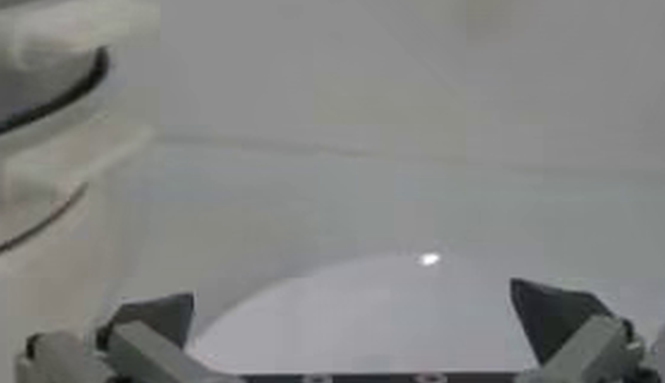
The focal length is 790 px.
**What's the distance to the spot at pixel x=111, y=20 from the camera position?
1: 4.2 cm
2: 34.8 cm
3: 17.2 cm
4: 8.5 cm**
2

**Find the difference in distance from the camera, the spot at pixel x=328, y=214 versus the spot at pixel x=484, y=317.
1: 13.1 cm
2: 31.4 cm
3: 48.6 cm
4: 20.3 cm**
1

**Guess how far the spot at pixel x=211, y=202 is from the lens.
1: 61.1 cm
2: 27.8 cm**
1

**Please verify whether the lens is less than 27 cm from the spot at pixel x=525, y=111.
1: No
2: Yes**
1

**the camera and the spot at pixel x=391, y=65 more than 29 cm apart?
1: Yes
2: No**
1

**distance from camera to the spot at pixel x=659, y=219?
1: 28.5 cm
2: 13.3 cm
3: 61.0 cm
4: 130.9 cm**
3

